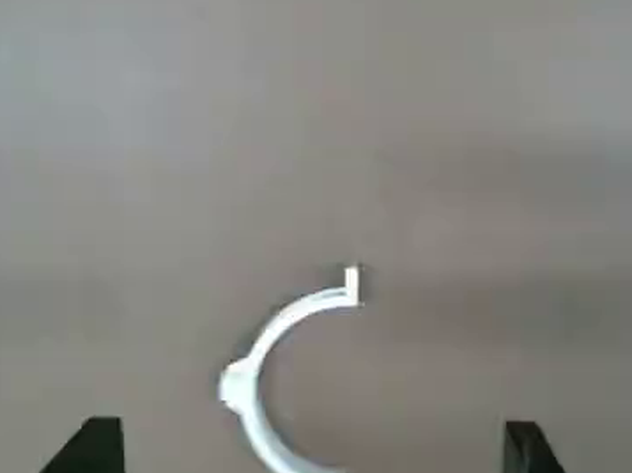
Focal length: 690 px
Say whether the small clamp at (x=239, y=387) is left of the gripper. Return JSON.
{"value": true}
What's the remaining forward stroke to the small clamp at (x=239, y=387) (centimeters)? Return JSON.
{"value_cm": 22.7}
